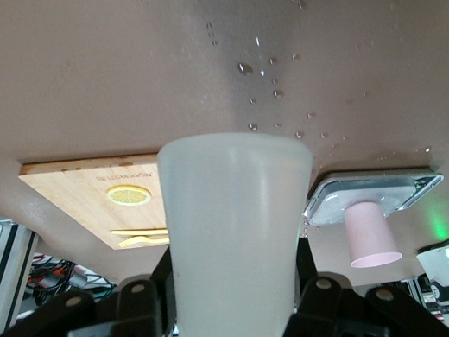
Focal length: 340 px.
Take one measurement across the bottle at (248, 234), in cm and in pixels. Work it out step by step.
True size ≈ 4.9 cm
Edges: (169, 234), (298, 234)
Size in the image = 298 − 169 = 129 px
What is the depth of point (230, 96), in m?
0.341
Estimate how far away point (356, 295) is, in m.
0.115
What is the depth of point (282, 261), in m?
0.120
